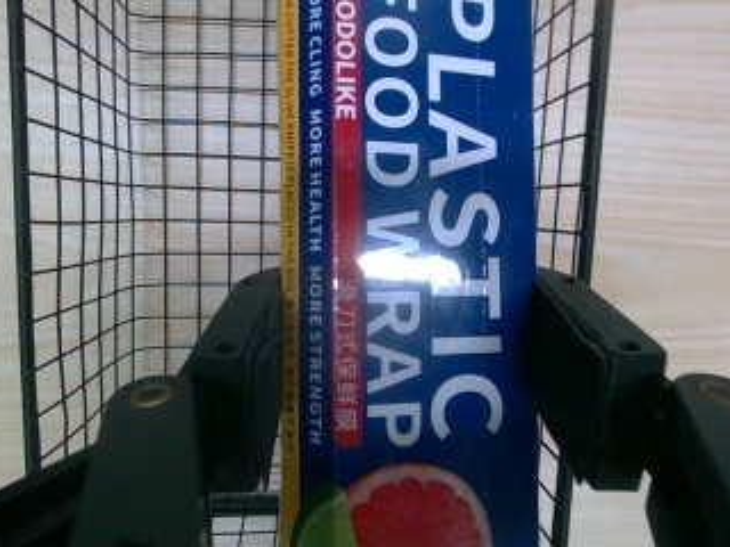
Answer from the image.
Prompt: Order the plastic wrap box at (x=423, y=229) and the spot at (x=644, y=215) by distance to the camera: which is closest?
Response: That's the plastic wrap box at (x=423, y=229).

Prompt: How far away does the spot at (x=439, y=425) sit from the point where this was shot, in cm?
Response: The depth is 8.1 centimeters.

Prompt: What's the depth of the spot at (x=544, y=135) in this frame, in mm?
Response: Close to 210 millimeters.

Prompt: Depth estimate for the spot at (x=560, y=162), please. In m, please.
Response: Roughly 0.206 meters.

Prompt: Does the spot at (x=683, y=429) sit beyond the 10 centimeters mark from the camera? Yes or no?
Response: No.

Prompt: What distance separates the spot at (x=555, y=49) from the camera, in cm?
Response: The camera is 20.5 centimeters from the spot at (x=555, y=49).

